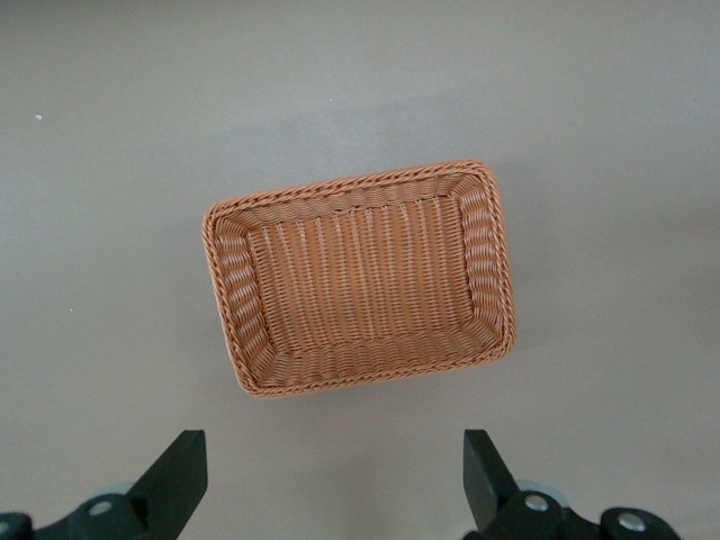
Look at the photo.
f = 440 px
the brown basket seen at 360,280 offset from the gripper tips along pointing direction: 40.3 centimetres
gripper line-up move for the brown basket seen at 360,280: 0.6 centimetres to the right, then 2.0 centimetres up
